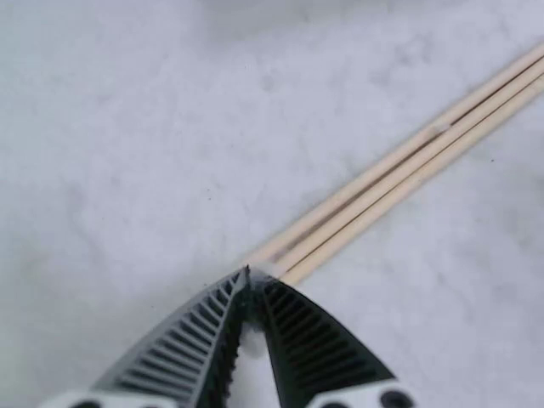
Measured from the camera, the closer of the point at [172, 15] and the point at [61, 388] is the point at [61, 388].
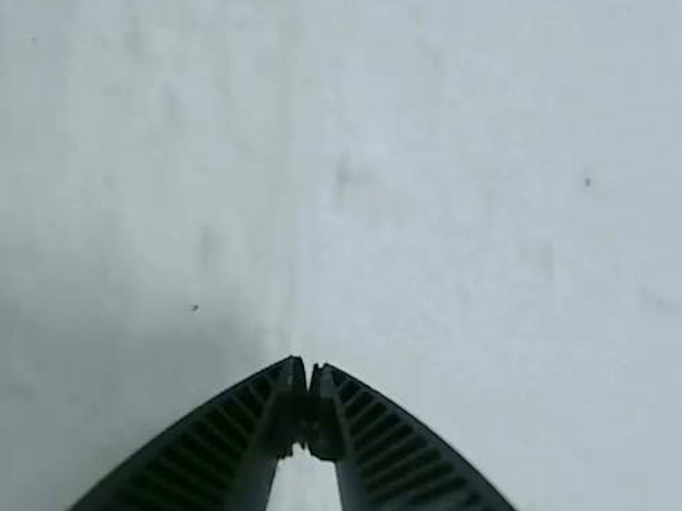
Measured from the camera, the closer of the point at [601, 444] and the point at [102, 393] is the point at [102, 393].
